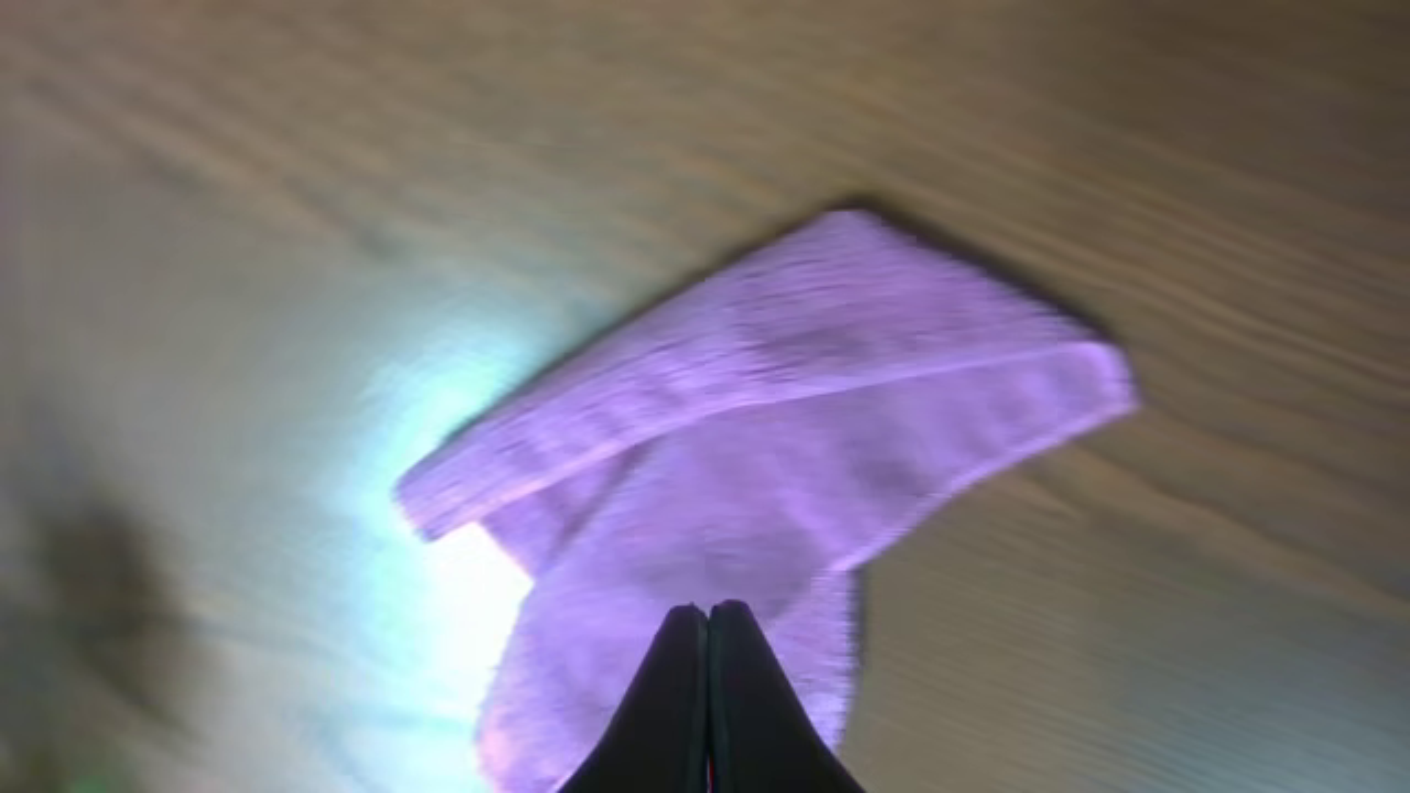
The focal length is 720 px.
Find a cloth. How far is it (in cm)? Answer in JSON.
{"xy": [712, 463], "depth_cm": 25.6}
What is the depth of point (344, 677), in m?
0.32
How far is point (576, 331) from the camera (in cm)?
26.3
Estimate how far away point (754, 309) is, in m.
0.23
